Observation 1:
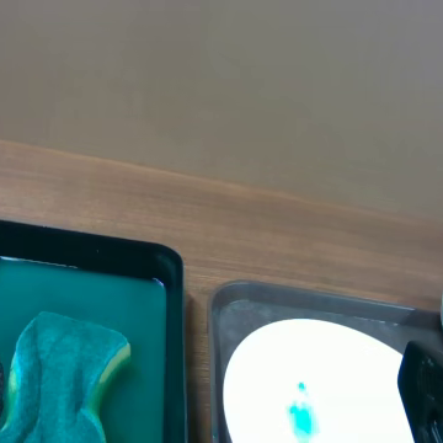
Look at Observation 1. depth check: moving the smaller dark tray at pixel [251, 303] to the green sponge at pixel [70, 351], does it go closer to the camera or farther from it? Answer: closer
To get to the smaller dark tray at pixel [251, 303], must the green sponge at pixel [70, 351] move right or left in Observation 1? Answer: right
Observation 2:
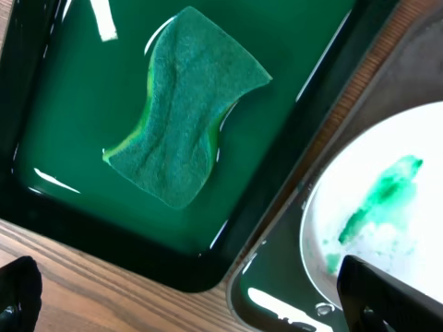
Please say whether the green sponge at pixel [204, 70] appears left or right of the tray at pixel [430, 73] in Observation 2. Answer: left
